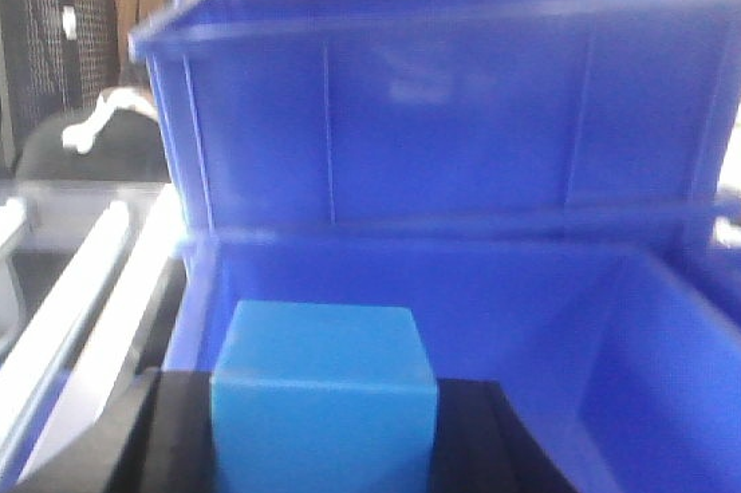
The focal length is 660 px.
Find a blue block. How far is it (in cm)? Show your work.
Position in the image: (324, 389)
Edge pixels: (214, 431), (432, 440)
Size in the image = √((432 - 214)² + (440 - 431)²) = 218 px
Actual size ≈ 3.4 cm
Depth = focal length · actual size / size in the image = 660 · 3.4 / 218 = 10.3 cm
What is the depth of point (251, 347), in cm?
11.3
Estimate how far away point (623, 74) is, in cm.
48.1
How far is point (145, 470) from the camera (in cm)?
9.4
